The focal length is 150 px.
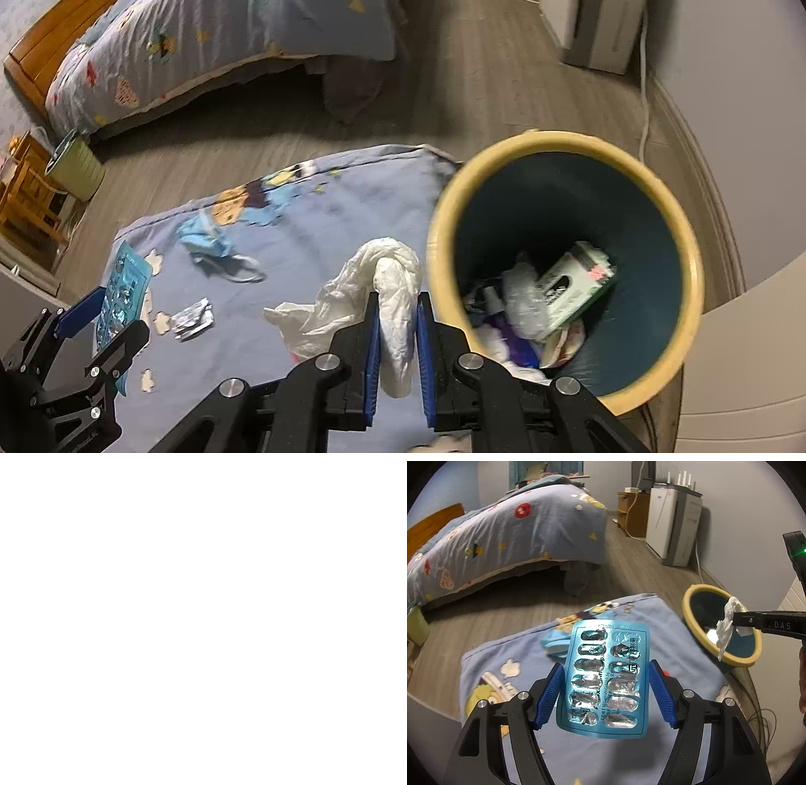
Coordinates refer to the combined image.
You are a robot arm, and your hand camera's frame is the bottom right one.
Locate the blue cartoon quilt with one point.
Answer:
[512,645]

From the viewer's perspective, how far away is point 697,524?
2.421 feet

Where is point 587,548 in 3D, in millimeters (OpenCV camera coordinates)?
(-78, -313, 570)

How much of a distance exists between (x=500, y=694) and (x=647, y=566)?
1029mm

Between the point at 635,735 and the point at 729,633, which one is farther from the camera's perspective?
the point at 729,633

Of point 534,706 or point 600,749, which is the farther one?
point 600,749

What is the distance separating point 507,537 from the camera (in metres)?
0.49

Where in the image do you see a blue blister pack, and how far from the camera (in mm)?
(604,680), 105 mm

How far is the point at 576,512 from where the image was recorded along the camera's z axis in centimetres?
47.1

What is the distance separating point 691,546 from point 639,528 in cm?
67.5

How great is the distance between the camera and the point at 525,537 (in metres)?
0.51

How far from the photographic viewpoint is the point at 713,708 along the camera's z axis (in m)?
0.06

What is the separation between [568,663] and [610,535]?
1649 mm

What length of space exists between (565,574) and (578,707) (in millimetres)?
686

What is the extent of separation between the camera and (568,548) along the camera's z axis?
552mm

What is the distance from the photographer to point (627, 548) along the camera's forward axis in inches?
45.65

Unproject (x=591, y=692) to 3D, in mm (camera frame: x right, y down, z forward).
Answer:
(-11, 47, 101)

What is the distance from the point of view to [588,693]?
100 mm

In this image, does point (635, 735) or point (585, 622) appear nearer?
point (635, 735)
